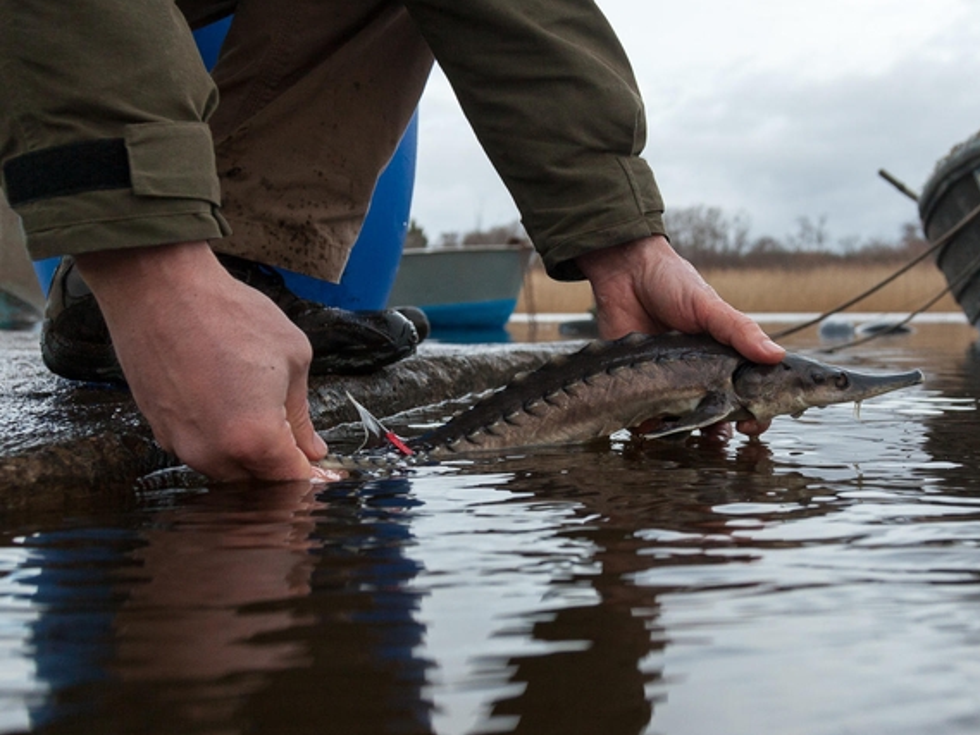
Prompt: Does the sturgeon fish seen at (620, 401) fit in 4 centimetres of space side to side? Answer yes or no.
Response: no

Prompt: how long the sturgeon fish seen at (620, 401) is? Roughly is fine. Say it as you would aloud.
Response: fifty-four centimetres

